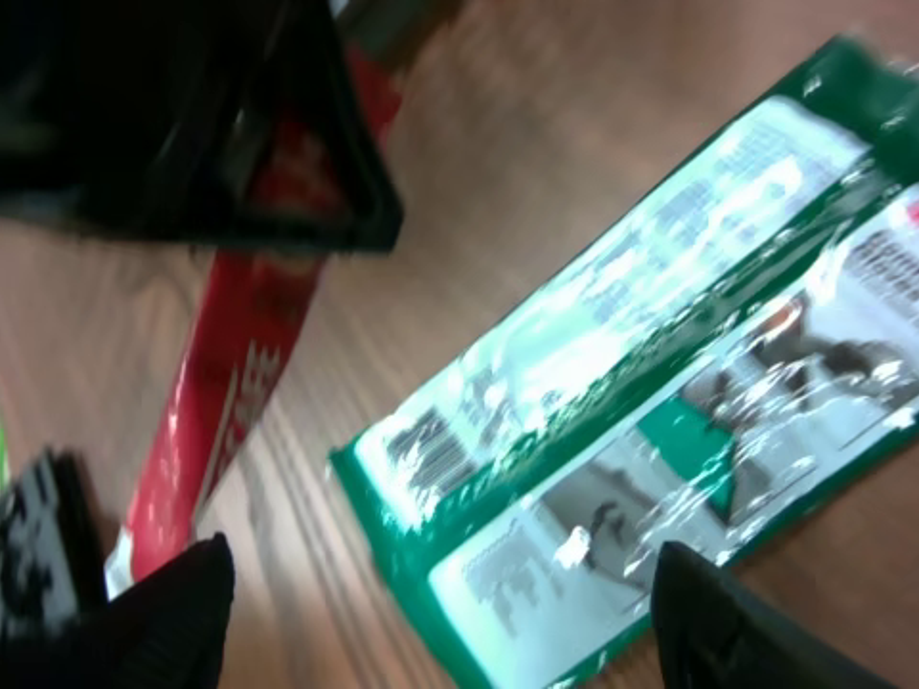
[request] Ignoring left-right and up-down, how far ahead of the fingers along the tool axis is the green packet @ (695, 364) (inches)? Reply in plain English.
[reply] The along-axis distance from the fingertips to the green packet @ (695, 364) works out to 5.4 inches.
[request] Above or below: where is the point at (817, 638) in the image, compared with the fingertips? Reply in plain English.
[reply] In the image, the point at (817, 638) is below the fingertips.
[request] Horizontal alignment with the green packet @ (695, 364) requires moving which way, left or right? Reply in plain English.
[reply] Compared with the jaws, the green packet @ (695, 364) is off to the right.
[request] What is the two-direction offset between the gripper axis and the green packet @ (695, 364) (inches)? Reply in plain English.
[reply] Aligning the claw with the green packet @ (695, 364) in the gripper frame takes 3.7 inches to the right and 1.3 inches down.
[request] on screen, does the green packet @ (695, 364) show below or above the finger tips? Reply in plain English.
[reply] In the image, the green packet @ (695, 364) is above the finger tips.
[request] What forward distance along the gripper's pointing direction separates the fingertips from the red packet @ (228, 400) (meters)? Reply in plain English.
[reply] Along the tool axis, the red packet @ (228, 400) sits beyond the tool tip by 0.036 meters.
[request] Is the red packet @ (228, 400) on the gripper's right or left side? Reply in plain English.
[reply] In the photo, the red packet @ (228, 400) is found to the left of the gripper.
